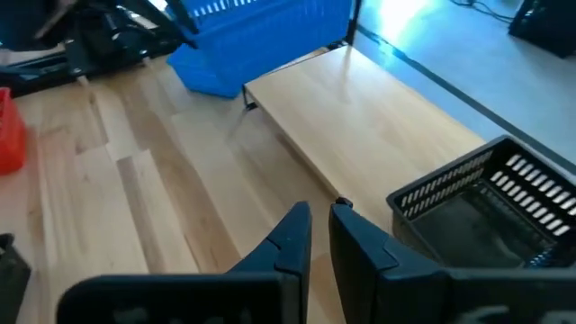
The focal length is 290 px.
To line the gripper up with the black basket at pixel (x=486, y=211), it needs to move 18.6 centimeters right.
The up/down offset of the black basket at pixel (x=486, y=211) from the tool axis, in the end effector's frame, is 9.5 centimeters down.
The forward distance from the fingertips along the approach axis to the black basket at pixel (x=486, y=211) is 16.3 centimeters.
